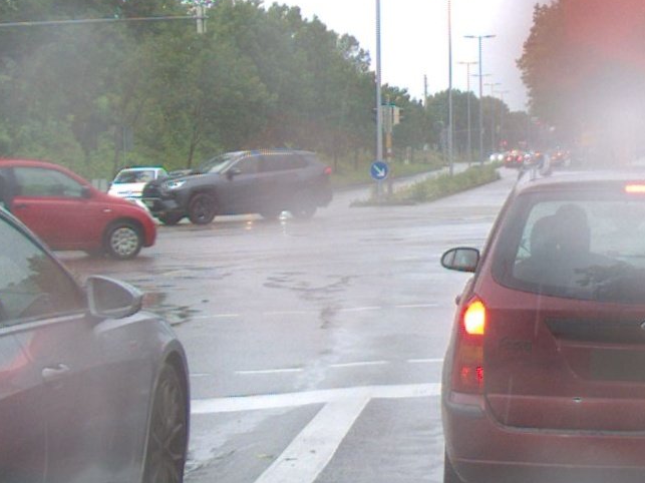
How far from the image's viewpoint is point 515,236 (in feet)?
20.2

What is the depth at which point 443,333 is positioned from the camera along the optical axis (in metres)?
6.11

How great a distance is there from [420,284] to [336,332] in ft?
1.17

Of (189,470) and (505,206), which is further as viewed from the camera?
(189,470)

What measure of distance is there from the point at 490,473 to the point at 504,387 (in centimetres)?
31

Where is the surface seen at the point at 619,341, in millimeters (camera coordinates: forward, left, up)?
(6002, -1104, -359)

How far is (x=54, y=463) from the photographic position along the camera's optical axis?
200 inches

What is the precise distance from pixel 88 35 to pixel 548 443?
55747mm

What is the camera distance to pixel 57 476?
5.14 m

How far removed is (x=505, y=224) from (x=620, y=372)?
2.25ft

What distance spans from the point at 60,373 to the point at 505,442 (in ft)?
5.66

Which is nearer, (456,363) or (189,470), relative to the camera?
(456,363)

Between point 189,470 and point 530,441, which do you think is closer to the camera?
point 530,441

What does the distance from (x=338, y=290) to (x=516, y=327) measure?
69cm

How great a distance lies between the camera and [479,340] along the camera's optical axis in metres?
6.12

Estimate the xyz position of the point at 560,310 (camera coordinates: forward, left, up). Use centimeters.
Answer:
(603, -88, -25)

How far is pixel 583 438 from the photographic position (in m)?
5.99

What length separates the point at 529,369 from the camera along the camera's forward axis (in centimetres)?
604

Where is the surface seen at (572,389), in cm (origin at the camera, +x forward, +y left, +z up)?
(604, -93, -53)

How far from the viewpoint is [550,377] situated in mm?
6030

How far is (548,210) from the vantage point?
6.17m
